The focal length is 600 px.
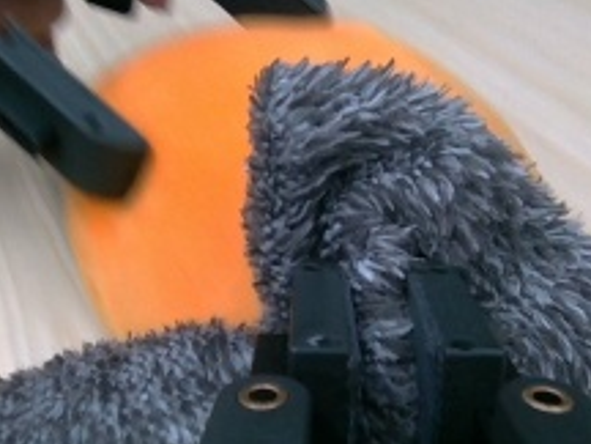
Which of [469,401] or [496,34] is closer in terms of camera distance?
[469,401]

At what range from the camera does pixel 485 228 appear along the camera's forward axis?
9.4 cm

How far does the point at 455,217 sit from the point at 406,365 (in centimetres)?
2.5

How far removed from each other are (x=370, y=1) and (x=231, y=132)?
28.5 cm

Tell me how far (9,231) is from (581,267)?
0.228 meters

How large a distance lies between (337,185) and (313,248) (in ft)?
0.036

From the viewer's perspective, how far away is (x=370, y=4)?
14.91 inches

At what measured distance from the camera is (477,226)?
0.094 metres

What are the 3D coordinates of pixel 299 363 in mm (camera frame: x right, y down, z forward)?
(1, 17, 72)

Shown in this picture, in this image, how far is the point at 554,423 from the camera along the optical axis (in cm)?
6.0

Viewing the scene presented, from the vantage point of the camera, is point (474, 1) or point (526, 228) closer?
point (526, 228)

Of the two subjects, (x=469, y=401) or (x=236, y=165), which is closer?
(x=469, y=401)

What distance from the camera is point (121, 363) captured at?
92 mm

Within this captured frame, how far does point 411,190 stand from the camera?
0.308 feet

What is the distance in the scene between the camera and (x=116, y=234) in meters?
0.120

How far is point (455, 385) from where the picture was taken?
69 mm

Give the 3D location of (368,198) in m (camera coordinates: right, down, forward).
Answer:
(0.012, -0.004, 0.096)
